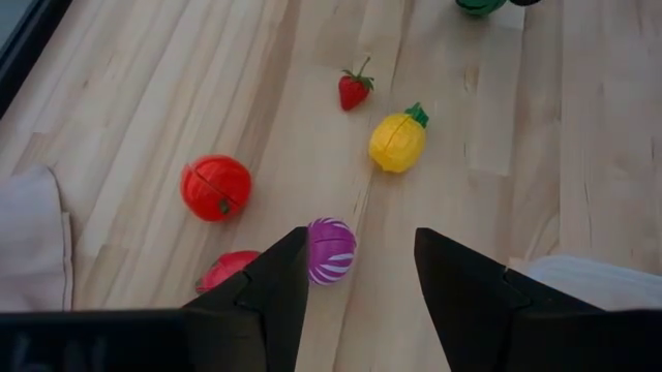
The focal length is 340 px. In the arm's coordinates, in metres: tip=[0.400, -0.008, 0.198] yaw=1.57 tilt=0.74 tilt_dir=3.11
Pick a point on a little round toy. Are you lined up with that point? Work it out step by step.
Little round toy: at (332, 241)
Spot straight below the gripper: (339, 299)
Error right in the picture ≈ -0.007 m
Error up in the picture ≈ 0.040 m
Picture right, in the arm's axes = (cos(yaw), sin(yaw)) = (cos(1.57), sin(1.57)) = (0.001, 1.000)
Picture up, in the arm's axes = (-sin(yaw), cos(yaw)) = (-1.000, 0.001)
Move = error right · picture right + error up · picture up = -0.007 · (0.001, 1.000) + 0.040 · (-1.000, 0.001) = (-0.040, -0.007) m
Target = tip + move = (0.400, -0.008) + (-0.040, -0.007) = (0.360, -0.015) m
Distance to move = √((-0.040)² + (-0.007)²) = 0.041 m
Lined up (within 0.02 m)? 0.041 ≥ 0.02, so no
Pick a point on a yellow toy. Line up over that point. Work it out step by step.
Yellow toy: at (398, 134)
Spot straight below the gripper: (339, 299)
Error right in the picture ≈ 0.051 m
Error up in the picture ≈ 0.135 m
Picture right, in the arm's axes = (cos(yaw), sin(yaw)) = (cos(1.57), sin(1.57)) = (0.001, 1.000)
Picture up, in the arm's axes = (-sin(yaw), cos(yaw)) = (-1.000, 0.001)
Move = error right · picture right + error up · picture up = 0.051 · (0.001, 1.000) + 0.135 · (-1.000, 0.001) = (-0.135, 0.051) m
Target = tip + move = (0.400, -0.008) + (-0.135, 0.051) = (0.265, 0.043) m
Distance to move = √((-0.135)² + 0.051²) = 0.144 m
Lined up to begin with (within 0.02 m)? 0.144 ≥ 0.02, so no
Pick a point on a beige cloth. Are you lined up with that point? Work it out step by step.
Beige cloth: at (35, 228)
Spot straight below the gripper: (339, 299)
Error right in the picture ≈ -0.266 m
Error up in the picture ≈ 0.055 m
Picture right, in the arm's axes = (cos(yaw), sin(yaw)) = (cos(1.57), sin(1.57)) = (0.001, 1.000)
Picture up, in the arm's axes = (-sin(yaw), cos(yaw)) = (-1.000, 0.001)
Move = error right · picture right + error up · picture up = -0.266 · (0.001, 1.000) + 0.055 · (-1.000, 0.001) = (-0.055, -0.266) m
Target = tip + move = (0.400, -0.008) + (-0.055, -0.266) = (0.345, -0.274) m
Distance to move = √((-0.055)² + (-0.266)²) = 0.272 m
Lined up (within 0.02 m)? 0.272 ≥ 0.02, so no
